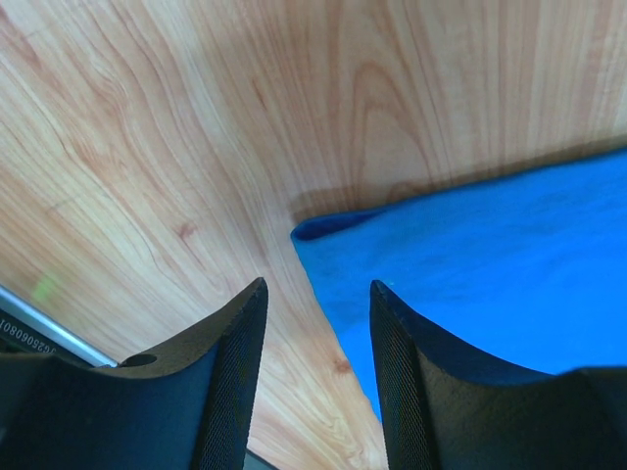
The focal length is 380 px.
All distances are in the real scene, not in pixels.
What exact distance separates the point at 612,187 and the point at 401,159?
0.252 feet

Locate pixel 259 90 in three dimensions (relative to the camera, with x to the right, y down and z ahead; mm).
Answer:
(-17, -40, 105)

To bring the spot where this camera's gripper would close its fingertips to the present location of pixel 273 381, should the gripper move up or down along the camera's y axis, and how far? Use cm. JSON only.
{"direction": "down", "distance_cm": 6.8}

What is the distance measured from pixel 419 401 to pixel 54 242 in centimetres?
14.0

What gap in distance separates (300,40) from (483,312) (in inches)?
5.98

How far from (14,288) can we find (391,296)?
0.513 ft

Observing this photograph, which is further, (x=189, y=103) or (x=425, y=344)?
(x=189, y=103)

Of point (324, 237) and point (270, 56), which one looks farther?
point (324, 237)

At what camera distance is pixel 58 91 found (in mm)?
102

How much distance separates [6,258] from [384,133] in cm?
15.0

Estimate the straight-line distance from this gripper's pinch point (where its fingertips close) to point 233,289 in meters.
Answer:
0.041

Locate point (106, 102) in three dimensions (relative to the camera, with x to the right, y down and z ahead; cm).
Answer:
(-5.9, -3.7, 10.5)

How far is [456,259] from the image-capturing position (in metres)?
0.157

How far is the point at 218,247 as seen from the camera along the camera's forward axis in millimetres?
148

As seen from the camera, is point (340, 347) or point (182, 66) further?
point (340, 347)

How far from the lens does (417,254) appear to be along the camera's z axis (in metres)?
0.152

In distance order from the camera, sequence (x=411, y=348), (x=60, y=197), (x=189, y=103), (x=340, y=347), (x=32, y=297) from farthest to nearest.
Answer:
(x=340, y=347) > (x=32, y=297) > (x=60, y=197) > (x=189, y=103) > (x=411, y=348)

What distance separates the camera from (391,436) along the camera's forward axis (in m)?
0.102

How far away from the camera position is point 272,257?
153 millimetres

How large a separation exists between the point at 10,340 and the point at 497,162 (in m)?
0.217

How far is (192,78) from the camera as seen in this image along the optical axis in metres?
0.101

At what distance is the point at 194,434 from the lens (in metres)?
0.065

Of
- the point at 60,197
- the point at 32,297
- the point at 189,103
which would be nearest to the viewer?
the point at 189,103

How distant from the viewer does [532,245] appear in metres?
0.153

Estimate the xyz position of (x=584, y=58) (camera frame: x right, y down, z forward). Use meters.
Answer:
(0.071, -0.049, 0.102)

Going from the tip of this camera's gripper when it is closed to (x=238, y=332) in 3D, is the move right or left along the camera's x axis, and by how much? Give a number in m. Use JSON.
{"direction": "left", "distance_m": 0.020}

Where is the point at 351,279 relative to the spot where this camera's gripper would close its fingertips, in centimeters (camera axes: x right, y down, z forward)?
(1.4, -0.3, 0.9)
